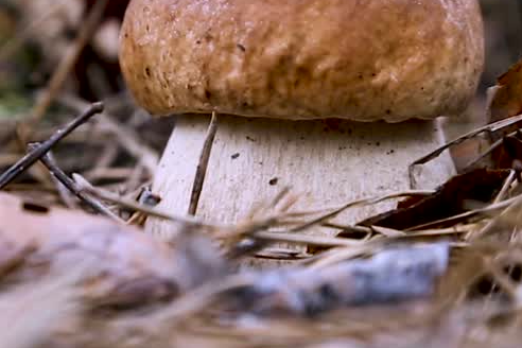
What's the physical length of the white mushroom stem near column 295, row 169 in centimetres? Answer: The longest side of the white mushroom stem near column 295, row 169 is approximately 5.4 cm.
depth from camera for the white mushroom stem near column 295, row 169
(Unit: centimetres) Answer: The white mushroom stem near column 295, row 169 has a depth from the camera of 27.3 cm.
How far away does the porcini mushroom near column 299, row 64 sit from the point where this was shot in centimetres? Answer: The porcini mushroom near column 299, row 64 sits 25.6 cm from the camera.
